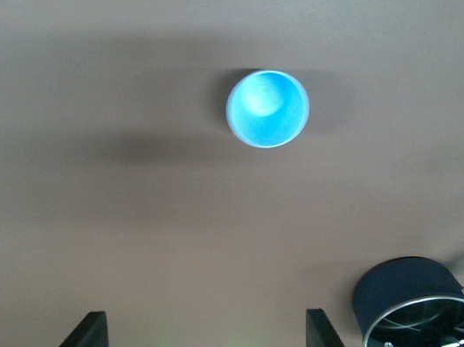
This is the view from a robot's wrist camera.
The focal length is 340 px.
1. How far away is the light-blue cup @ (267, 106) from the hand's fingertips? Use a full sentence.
The light-blue cup @ (267, 106) is located 29.7 centimetres from the end effector's fingertips.
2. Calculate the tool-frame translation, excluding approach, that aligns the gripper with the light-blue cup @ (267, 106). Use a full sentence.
The sideways and vertical offset from the gripper's axis to the light-blue cup @ (267, 106) is 5.8 centimetres right and 13.3 centimetres up.
